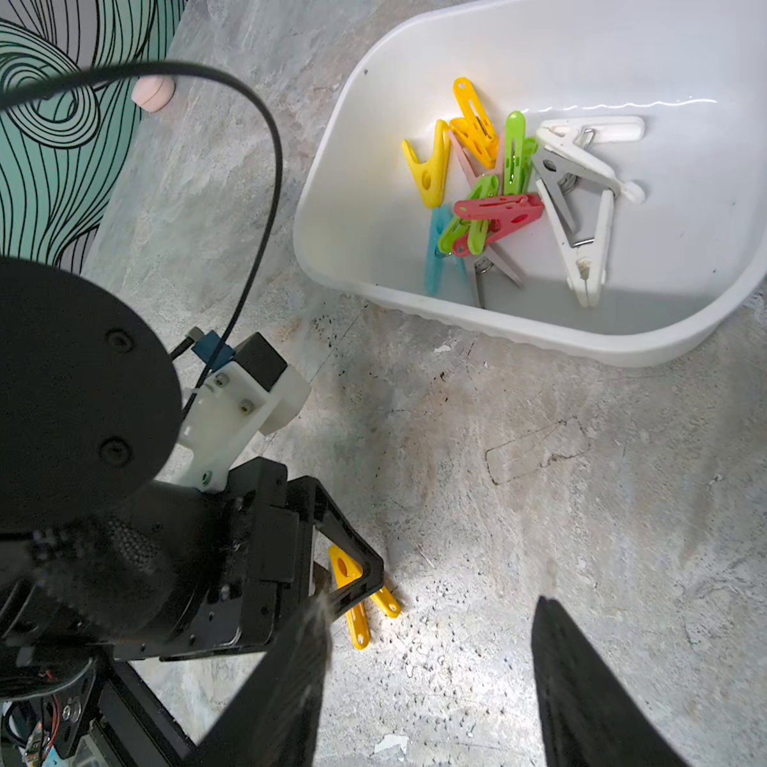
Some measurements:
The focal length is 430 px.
**Is 4.4 inches more than the distance from the fingertips to the white rounded-rectangular plastic storage box seen at <722, 73>?
(A) No
(B) Yes**
A

**How far across, left or right, is the red clothespin seen at <509, 211> from the jaws?
(A) left 2.0 inches
(B) right 2.0 inches**
B

**How much higher or lower than the tool line is the red clothespin seen at <509, 211>, as seen by the wrist camera?
(A) up 2.2 inches
(B) down 2.2 inches**
A

**Robot self-check: advance 3.4 inches in gripper direction; still short of the red clothespin seen at <509, 211>?
(A) No
(B) Yes**
B

